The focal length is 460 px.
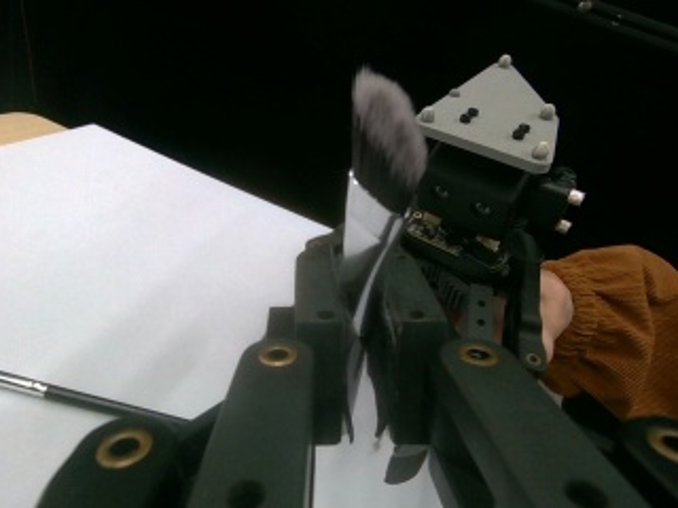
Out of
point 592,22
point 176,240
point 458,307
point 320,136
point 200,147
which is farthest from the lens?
point 200,147

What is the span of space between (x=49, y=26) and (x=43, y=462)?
4.178 feet

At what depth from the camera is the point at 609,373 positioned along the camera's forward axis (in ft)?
0.942

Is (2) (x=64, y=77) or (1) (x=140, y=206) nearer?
(1) (x=140, y=206)

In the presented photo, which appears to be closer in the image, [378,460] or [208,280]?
[378,460]

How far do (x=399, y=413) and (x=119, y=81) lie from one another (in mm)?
1258

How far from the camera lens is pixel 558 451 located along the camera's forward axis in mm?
54

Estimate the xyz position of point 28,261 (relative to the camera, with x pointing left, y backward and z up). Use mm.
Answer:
(225, -317, -5)

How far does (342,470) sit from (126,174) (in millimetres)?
368

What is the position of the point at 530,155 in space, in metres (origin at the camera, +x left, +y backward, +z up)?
(-0.075, -0.185, 0.039)

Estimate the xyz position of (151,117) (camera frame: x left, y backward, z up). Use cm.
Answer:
(47.0, -111.7, 34.2)

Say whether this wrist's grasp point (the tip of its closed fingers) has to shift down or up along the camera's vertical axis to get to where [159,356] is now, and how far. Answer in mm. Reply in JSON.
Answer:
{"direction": "down", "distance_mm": 59}

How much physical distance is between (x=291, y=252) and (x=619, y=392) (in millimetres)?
286

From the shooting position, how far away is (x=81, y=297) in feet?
1.006

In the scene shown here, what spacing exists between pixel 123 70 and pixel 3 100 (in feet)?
1.360

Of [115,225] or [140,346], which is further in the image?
[115,225]

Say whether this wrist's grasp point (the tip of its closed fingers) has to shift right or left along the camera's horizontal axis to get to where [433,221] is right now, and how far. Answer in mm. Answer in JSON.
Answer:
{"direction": "right", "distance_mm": 44}

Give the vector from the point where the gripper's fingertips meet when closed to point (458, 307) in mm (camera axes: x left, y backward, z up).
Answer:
(-52, -98, -17)

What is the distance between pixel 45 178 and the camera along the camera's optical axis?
40.9 centimetres

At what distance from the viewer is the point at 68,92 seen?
1.185m

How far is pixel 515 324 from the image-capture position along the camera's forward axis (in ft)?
0.621

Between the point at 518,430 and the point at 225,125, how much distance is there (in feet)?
3.543

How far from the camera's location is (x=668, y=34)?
0.775 metres

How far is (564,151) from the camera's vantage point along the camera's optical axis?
876 mm

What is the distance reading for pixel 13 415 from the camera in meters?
0.224

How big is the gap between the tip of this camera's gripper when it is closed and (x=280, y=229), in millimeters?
380

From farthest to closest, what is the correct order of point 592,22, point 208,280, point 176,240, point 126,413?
point 592,22 → point 176,240 → point 208,280 → point 126,413
